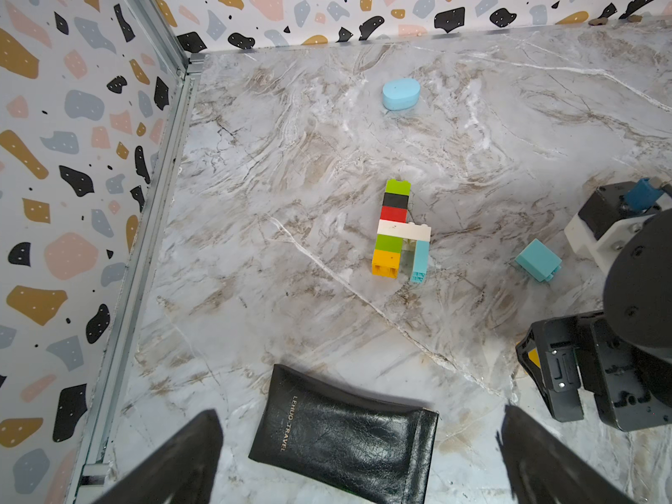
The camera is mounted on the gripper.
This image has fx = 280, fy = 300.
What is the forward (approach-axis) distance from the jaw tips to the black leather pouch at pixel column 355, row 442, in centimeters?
Roughly 11.2 cm

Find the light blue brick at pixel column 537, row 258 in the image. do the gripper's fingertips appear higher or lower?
Lower

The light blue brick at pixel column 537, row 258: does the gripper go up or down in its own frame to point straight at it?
Down

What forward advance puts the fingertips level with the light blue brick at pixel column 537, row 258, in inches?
Roughly 9.7 in

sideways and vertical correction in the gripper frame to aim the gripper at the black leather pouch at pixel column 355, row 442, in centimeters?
Left by 0.5 cm / down by 18.5 cm

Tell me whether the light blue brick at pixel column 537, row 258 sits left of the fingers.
No

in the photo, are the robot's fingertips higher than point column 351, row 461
Yes

